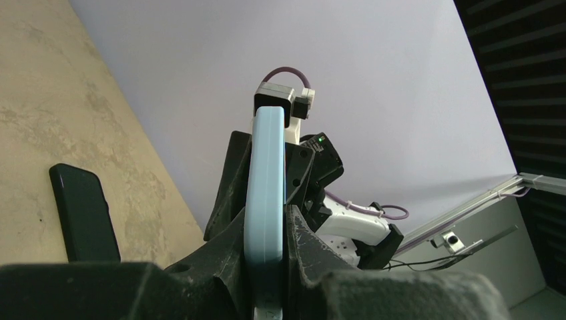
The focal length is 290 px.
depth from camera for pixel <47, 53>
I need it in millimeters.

496 mm

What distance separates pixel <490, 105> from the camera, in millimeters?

836 mm

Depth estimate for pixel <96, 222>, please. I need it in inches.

15.4 in

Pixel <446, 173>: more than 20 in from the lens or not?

yes

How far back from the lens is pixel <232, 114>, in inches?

30.9 in

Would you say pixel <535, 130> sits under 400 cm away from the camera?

yes

